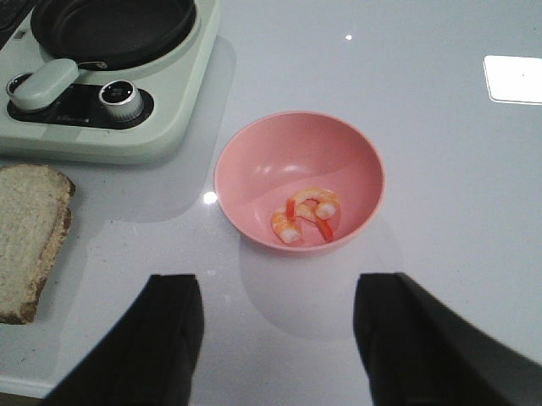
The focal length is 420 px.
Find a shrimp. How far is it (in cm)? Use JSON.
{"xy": [286, 230], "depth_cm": 35.2}
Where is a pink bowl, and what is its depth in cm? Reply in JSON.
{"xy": [286, 152], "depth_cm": 37.5}
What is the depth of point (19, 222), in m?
0.34
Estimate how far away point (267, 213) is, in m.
0.36
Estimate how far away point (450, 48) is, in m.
0.49
